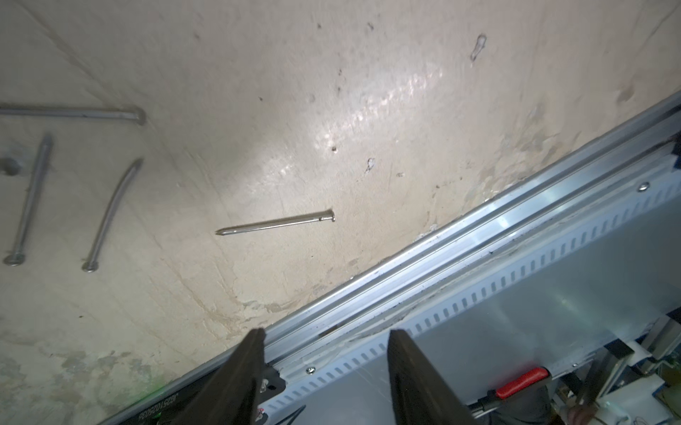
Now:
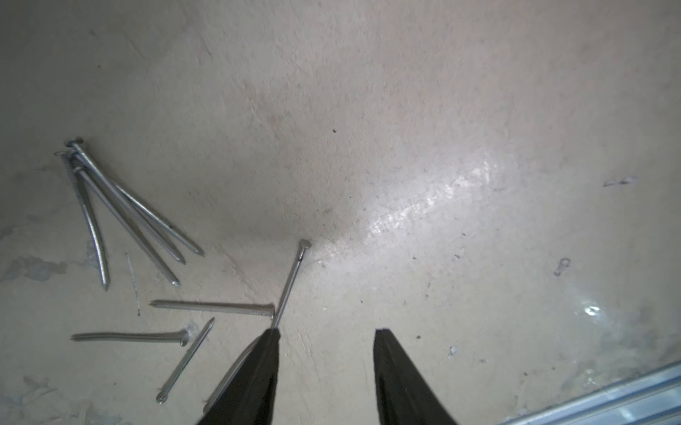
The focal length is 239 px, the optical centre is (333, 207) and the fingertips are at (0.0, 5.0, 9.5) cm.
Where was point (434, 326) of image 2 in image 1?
[351, 133]
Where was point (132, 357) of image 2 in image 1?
out of view
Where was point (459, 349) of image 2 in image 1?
[376, 162]
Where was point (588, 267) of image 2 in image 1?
[502, 49]
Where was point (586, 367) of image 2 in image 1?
[487, 175]
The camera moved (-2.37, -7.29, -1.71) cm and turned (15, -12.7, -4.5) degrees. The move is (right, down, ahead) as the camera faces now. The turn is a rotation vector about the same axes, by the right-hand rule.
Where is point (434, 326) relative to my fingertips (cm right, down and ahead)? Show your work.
Same point in image 1: (351, 133)
Lens distortion: small, but non-square pixels can throw off triangulation
Depth by eye: about 15.1 cm
Right of the camera: about 6.4 cm
Down from the camera: about 7.0 cm
Offset = (right, down, depth) - fingertips = (6.4, 7.0, 15.1) - (0.0, 5.0, 9.5) = (6.4, 2.0, 5.6) cm
If I closed now, would that point be between the fingertips? no
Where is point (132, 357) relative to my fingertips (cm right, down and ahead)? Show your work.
Same point in image 1: out of view, so can't triangulate
Depth by eye: about 15.5 cm
Right of the camera: about -13.1 cm
Down from the camera: about 9.2 cm
Offset = (right, down, depth) - fingertips = (-13.1, 9.2, 15.5) - (0.0, 5.0, 9.5) = (-13.1, 4.2, 6.0) cm
If I closed now, would that point be between the fingertips? no
